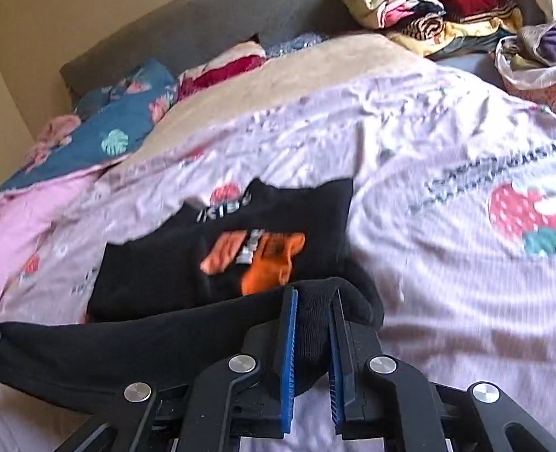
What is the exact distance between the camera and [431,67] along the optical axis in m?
0.692

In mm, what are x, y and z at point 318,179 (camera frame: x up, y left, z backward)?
(69, -59, -495)

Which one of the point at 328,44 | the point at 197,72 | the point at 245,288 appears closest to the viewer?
the point at 245,288

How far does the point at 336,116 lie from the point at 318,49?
3.393ft

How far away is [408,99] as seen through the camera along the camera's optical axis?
2.027 ft

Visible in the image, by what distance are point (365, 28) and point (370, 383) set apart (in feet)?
6.630

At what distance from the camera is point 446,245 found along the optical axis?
0.978 ft

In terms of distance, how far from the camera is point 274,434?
0.063 meters

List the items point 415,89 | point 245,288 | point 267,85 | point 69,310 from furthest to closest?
point 267,85 > point 415,89 > point 69,310 > point 245,288

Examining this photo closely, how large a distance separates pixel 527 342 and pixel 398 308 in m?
0.115

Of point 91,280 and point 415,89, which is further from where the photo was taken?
point 415,89

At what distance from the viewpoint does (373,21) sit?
142.5 cm

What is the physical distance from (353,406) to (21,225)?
1079 millimetres

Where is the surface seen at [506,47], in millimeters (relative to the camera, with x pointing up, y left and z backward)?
(814, -1019, -1109)

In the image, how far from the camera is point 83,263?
22.56 inches

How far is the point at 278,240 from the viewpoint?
15.05 inches

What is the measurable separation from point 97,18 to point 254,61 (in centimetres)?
142.9

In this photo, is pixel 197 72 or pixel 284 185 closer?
pixel 284 185

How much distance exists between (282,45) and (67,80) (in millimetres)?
1631

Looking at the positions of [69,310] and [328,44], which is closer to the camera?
[69,310]

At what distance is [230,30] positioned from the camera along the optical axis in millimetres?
1836

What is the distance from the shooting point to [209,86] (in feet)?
5.592

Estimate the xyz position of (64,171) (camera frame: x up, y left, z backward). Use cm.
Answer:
(17.6, 73.9, -98.0)
